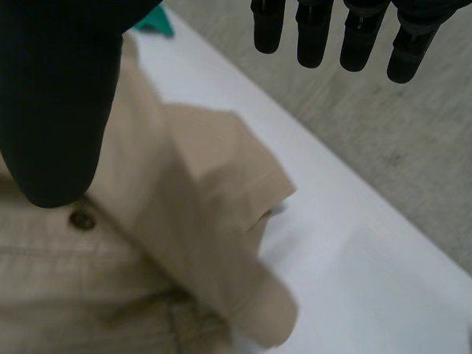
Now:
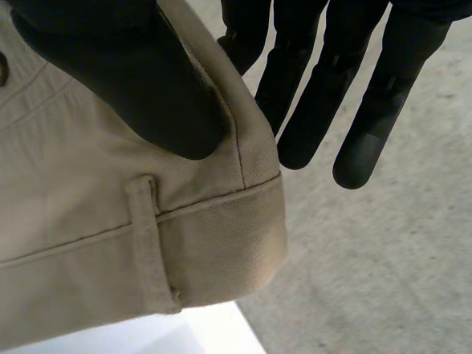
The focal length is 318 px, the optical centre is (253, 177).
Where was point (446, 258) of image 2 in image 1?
out of view
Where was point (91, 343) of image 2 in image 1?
[300, 249]
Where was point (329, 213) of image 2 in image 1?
out of view
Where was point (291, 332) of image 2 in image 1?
[460, 217]
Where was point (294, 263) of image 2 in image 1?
[450, 143]
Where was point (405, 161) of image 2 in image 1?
out of view
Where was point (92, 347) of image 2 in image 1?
[303, 253]
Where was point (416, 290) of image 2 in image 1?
out of view
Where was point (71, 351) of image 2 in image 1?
[289, 257]
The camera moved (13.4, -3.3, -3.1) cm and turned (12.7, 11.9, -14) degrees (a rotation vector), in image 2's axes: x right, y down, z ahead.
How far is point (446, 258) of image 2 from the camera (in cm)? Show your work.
Match in image 1: out of view, so can't triangulate
Depth by eye: about 53.4 cm
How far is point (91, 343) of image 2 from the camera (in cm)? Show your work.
Match in image 1: (300, 249)
Lens distortion: small
With the camera's turn undone = (300, 249) rotated by (-12.7, -11.9, 14) degrees = (206, 329)
Disparity in x = 206 - 91 = 115 px
Pixels from centre = 206 - 253 = -47 px
Depth = (focal length * move right - pixels from centre * move ahead) / disparity = (318 * 13.4 - (-47) * (-3.1)) / 115 = (4261.2 - 145.7) / 115 = 4115.5 / 115 = 35.8 cm
